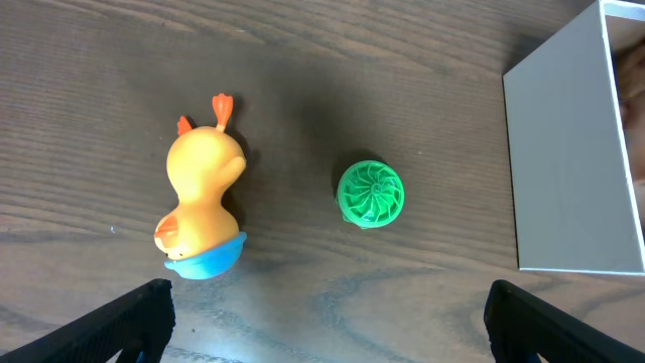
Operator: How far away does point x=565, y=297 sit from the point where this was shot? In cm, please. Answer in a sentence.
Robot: Point x=565, y=297 has a depth from the camera of 28 cm.
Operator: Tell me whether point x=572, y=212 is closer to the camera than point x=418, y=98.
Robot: yes
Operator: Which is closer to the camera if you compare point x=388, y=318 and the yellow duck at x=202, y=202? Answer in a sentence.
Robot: Out of point x=388, y=318 and the yellow duck at x=202, y=202, closest to the camera is the yellow duck at x=202, y=202.
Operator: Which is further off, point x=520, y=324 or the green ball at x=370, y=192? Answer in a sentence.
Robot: Comparing the green ball at x=370, y=192 and point x=520, y=324, the more distant object is the green ball at x=370, y=192.
